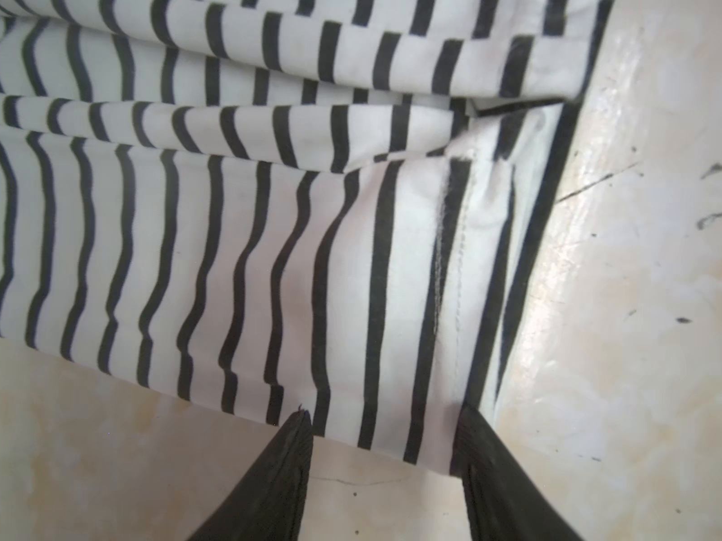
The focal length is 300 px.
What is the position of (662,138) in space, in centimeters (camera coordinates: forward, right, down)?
(8.7, 9.4, -3.8)

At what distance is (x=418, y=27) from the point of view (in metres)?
0.083

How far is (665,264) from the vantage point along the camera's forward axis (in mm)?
93

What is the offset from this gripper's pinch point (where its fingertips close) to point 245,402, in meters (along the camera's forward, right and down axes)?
(0.028, -0.050, 0.000)

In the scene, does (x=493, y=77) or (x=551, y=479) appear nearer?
(x=493, y=77)

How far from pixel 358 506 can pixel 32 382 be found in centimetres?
16.5

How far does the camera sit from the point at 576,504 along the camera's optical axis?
113 mm

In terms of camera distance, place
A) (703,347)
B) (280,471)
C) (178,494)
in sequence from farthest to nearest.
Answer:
(178,494), (703,347), (280,471)

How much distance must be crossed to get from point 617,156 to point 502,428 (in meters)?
0.098

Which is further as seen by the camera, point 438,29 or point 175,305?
point 175,305

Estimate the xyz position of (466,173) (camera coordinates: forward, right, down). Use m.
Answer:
(0.081, 0.029, -0.025)

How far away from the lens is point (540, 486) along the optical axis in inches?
4.53

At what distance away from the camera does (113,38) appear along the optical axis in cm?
10.9

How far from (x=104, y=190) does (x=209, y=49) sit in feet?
0.214

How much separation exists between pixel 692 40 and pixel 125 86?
185mm

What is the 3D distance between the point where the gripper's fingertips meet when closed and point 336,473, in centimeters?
5.2

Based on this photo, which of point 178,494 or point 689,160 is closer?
point 689,160

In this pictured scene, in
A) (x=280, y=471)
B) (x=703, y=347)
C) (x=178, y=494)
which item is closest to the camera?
(x=280, y=471)

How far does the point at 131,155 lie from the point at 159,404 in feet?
0.331

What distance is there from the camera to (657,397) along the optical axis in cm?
10.0

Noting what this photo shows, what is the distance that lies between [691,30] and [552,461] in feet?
0.460

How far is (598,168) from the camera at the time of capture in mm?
92

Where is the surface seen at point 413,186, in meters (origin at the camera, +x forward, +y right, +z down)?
(0.084, 0.015, -0.022)

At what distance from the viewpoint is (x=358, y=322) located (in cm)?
9.8

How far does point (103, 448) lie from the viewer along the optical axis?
157 millimetres

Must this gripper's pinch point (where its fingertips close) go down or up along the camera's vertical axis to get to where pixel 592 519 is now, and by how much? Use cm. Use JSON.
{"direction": "down", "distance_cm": 4.1}

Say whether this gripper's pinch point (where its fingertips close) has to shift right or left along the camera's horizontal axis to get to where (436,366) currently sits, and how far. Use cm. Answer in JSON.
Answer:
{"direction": "right", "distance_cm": 1.9}
